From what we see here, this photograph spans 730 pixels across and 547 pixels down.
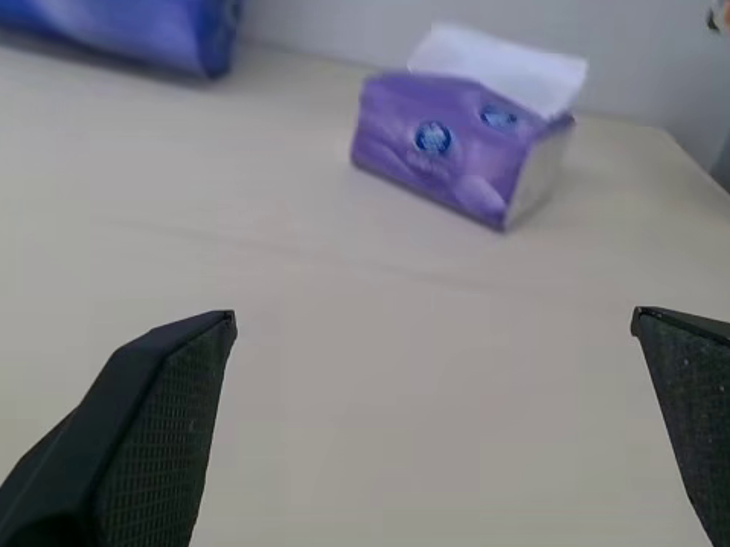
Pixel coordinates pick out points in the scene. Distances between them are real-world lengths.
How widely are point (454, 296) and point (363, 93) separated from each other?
0.167 m

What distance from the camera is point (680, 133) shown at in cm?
66.1

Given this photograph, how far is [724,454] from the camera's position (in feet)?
0.253

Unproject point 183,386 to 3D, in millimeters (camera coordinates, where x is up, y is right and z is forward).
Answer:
(-15, -24, 80)

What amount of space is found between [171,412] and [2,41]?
1.729 ft

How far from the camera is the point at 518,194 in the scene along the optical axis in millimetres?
356

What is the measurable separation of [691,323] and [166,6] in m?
0.456

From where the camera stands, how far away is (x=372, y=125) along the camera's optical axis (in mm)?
387

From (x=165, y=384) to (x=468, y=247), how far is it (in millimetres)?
280

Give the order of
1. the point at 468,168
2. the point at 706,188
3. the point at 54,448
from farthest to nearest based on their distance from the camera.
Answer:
the point at 706,188 → the point at 468,168 → the point at 54,448

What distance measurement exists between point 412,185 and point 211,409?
30.3 centimetres

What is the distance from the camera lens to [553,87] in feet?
1.286

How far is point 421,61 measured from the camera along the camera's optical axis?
41.6 cm

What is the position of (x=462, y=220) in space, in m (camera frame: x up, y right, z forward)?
(0.033, 0.060, 0.369)

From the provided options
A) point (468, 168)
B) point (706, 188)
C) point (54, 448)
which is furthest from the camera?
point (706, 188)

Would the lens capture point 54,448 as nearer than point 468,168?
Yes

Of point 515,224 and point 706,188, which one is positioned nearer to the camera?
point 515,224

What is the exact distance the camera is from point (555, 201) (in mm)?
428

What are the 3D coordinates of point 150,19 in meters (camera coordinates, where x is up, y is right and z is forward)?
(0.189, -0.159, 0.445)

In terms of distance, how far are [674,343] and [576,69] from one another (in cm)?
35.2

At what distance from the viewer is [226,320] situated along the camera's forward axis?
101 millimetres

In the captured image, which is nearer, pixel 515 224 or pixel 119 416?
pixel 119 416

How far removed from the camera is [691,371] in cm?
8.7
